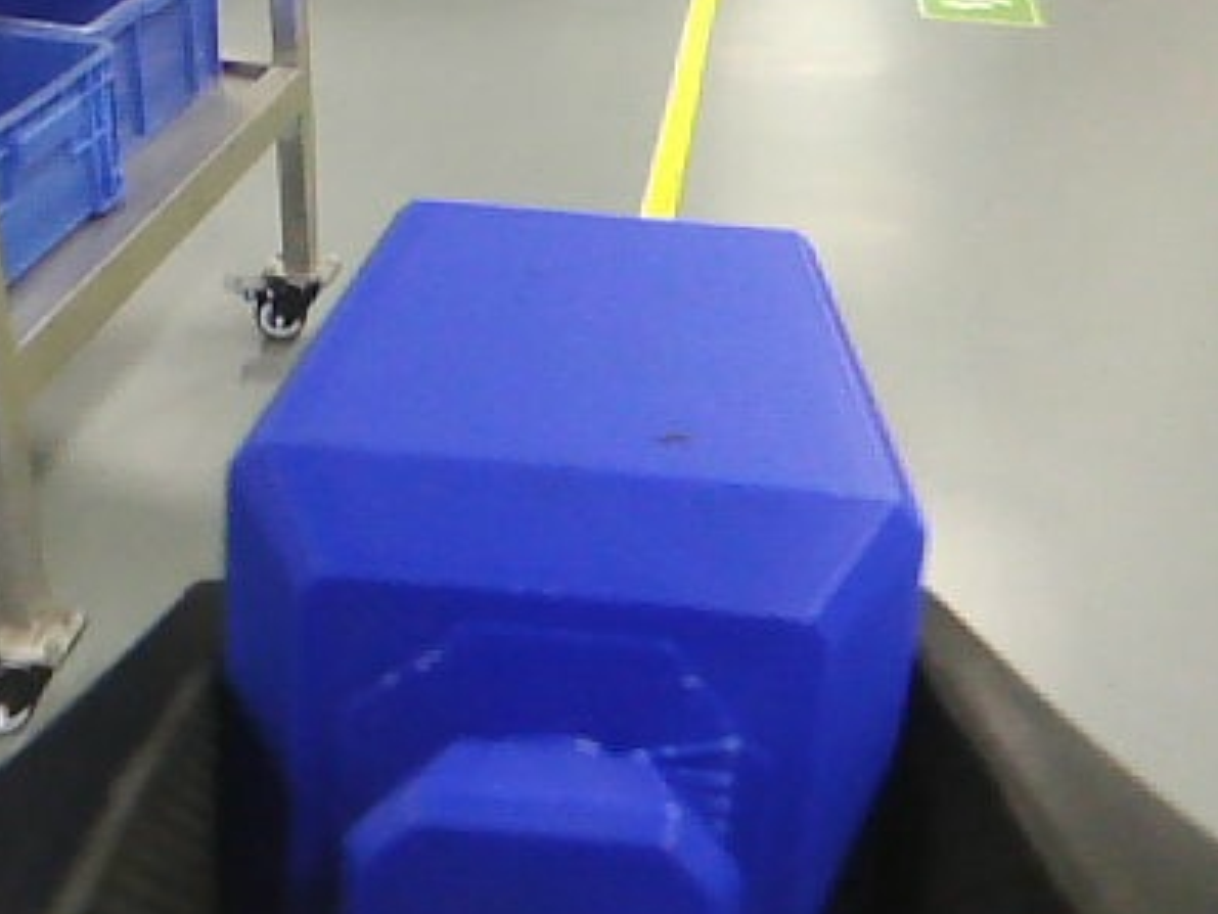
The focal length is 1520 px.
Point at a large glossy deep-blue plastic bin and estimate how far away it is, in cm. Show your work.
Location: (578, 526)
Endpoints: (231, 648), (909, 659)
Span in pixels = sqrt((909 - 231)**2 + (659 - 648)**2) = 678 px
True span ~ 4.5 cm
Distance = focal length * true span / span in pixels = 1520 * 4.5 / 678 = 10.1 cm
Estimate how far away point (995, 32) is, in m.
3.319
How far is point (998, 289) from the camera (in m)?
2.304
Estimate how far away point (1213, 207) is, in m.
2.606
